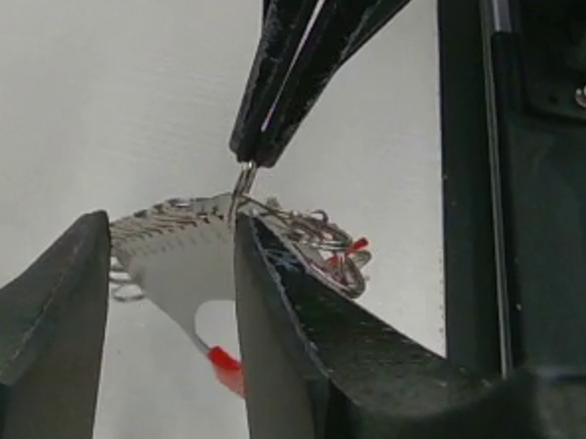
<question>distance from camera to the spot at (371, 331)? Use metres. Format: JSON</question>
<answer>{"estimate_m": 0.095}</answer>
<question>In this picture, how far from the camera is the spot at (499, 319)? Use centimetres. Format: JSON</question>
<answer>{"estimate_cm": 41.2}</answer>
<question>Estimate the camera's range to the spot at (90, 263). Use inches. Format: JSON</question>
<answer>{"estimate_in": 4.7}</answer>
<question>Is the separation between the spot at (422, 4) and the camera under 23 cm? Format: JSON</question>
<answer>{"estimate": false}</answer>
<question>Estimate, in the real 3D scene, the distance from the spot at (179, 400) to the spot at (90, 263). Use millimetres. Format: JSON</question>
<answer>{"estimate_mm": 239}</answer>
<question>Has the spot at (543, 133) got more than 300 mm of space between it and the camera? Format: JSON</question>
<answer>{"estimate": true}</answer>
